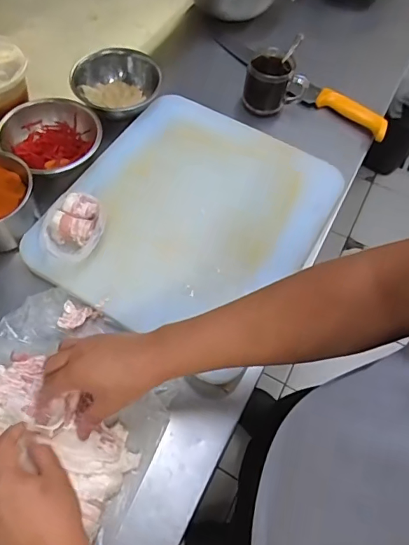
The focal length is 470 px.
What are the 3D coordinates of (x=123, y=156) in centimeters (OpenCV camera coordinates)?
(-12.5, -17.9, 69.7)

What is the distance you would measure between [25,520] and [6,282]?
31.8 centimetres

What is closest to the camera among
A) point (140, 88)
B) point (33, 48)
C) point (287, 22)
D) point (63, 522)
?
point (63, 522)

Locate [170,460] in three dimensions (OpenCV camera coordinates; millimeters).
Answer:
(-40, 213, 551)

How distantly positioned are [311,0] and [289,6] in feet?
0.209

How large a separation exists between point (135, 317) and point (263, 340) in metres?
0.204

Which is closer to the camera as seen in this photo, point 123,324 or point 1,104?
point 123,324

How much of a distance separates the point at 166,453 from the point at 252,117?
569 mm

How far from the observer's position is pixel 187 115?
746 mm

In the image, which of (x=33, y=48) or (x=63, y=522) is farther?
(x=33, y=48)

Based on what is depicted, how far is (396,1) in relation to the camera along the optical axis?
44.03 inches

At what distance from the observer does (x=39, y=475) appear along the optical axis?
1.415ft

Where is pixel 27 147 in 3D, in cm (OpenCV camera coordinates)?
(-28.2, -20.0, 71.1)

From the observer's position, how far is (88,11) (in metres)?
0.912

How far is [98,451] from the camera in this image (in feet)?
1.721

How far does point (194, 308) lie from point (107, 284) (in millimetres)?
115

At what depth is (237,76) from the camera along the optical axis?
887mm

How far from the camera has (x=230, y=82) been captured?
34.73 inches

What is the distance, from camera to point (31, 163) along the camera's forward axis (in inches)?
27.66

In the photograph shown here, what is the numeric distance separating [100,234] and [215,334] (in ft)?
0.772

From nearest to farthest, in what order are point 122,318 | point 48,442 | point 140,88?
point 48,442 < point 122,318 < point 140,88

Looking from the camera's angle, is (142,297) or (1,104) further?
(1,104)

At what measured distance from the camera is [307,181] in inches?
28.83
